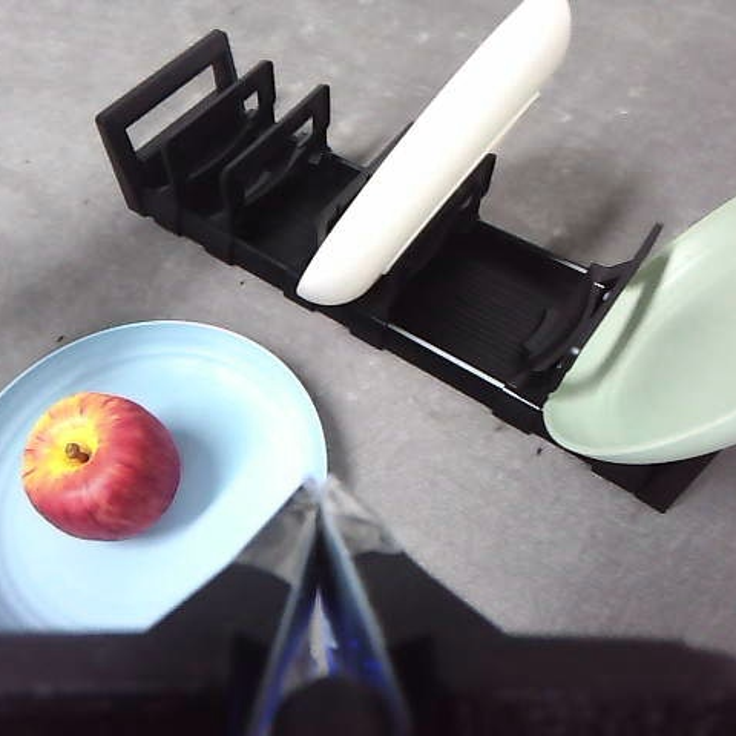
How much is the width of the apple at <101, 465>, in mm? 75 millimetres.
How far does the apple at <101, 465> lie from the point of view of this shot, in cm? 31.9 centimetres.
